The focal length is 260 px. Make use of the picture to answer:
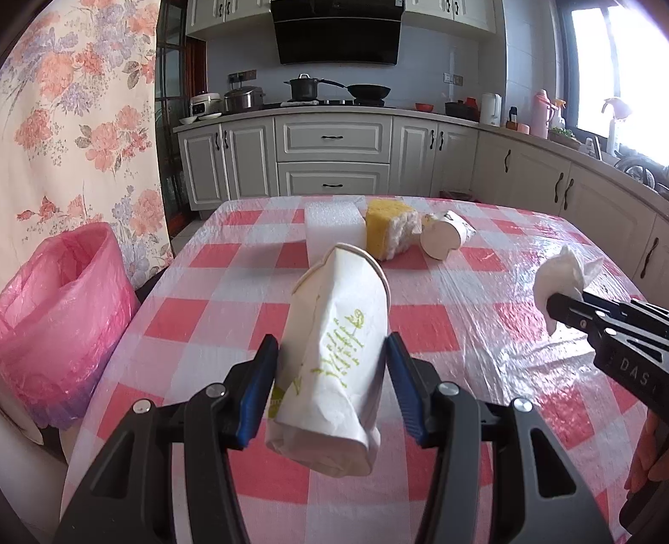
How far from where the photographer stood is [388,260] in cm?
29.6

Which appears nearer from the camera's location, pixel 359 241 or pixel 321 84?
pixel 359 241

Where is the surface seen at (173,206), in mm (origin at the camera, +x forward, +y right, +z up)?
(1836, -1331, 544)

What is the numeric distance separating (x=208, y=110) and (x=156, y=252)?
157.2cm

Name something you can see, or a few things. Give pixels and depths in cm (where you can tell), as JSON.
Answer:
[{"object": "crushed white paper cup", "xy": [334, 353], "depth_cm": 8.8}, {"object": "tissue", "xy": [559, 277]}, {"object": "pink trash bag", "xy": [58, 319]}, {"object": "red-and-white checked table", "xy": [440, 336], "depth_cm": 20.3}]

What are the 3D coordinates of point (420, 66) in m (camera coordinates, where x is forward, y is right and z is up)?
(1.532, 0.689, 1.644)

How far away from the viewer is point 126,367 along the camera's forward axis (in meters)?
0.166

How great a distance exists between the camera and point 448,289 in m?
0.252

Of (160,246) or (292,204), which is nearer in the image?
(292,204)

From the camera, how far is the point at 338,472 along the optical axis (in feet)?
0.254

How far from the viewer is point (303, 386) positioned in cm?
7.8

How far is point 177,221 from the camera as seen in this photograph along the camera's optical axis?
69.82 inches

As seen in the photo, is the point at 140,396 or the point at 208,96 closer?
the point at 140,396

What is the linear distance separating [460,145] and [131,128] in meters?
1.722

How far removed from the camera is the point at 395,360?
9.7cm

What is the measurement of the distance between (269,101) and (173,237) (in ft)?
4.341

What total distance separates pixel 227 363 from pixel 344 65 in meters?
2.180

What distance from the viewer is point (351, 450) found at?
0.231 feet
